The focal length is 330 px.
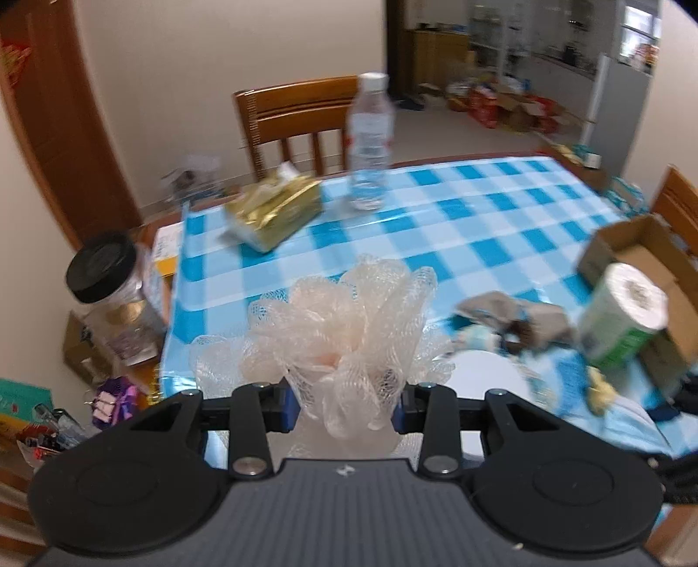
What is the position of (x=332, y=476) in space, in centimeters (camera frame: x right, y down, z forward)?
(-0.3, 3.5, 5.5)

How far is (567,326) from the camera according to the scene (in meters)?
0.326

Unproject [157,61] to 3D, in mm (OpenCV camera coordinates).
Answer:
(-1034, -1267, 1217)

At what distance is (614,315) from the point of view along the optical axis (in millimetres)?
268

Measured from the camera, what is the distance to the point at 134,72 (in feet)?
3.940

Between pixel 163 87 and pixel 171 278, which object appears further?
pixel 163 87

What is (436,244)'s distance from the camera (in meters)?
0.461

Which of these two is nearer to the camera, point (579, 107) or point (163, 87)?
point (163, 87)

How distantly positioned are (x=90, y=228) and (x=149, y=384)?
184.2 centimetres

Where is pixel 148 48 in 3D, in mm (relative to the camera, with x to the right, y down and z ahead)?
(-1073, -1322, 1136)

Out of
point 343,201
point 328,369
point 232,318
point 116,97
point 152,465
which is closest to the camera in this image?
point 152,465

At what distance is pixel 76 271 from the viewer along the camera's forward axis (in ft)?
0.831

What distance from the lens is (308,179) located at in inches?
18.81

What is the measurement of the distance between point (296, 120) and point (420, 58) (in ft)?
10.179

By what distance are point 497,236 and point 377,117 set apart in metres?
0.259

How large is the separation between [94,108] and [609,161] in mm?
3196

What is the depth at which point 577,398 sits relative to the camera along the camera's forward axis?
0.959 ft

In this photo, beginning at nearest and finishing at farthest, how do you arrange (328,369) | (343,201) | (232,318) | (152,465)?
(152,465), (328,369), (232,318), (343,201)

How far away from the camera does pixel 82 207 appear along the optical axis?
141.3 cm

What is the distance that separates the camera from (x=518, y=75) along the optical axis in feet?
10.478

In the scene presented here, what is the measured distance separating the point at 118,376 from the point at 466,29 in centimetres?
427.6

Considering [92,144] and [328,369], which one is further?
[92,144]

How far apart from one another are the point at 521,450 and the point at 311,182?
472 mm
